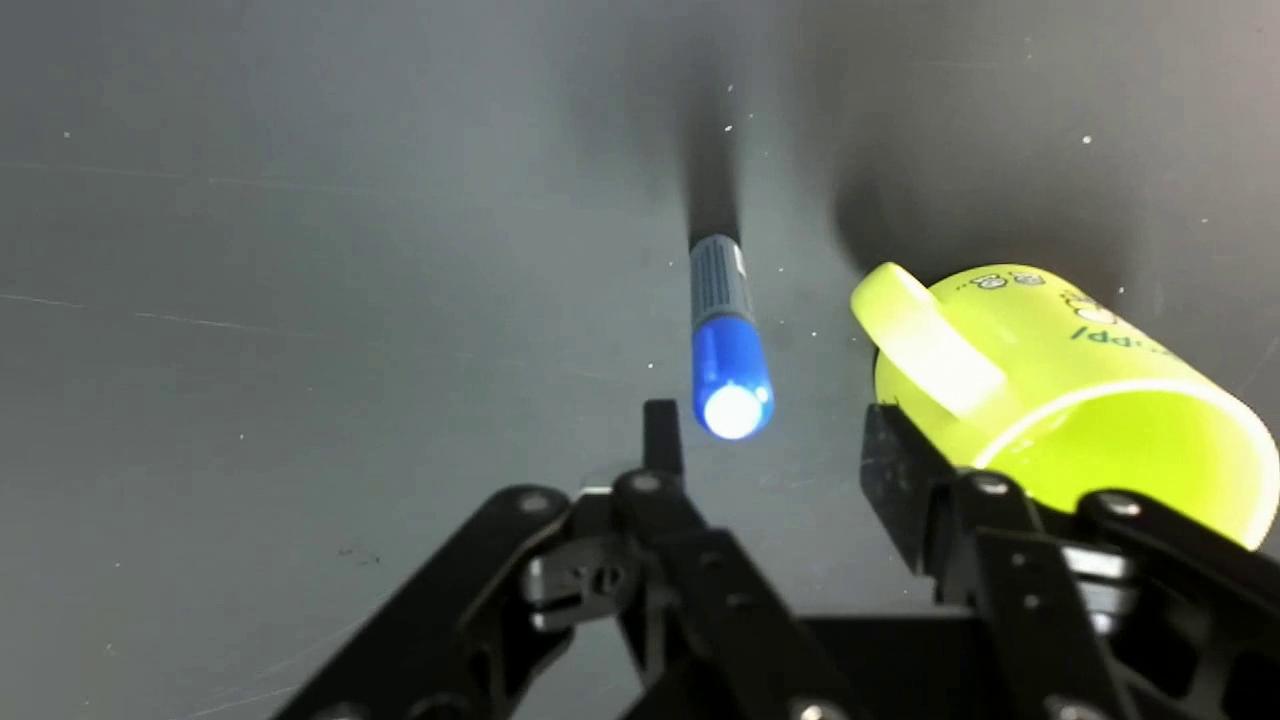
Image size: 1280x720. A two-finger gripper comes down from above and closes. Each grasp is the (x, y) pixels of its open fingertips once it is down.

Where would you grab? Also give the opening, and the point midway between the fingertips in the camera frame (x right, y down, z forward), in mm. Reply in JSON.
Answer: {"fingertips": [[652, 359], [802, 340]], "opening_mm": 42, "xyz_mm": [23, -4, 205]}

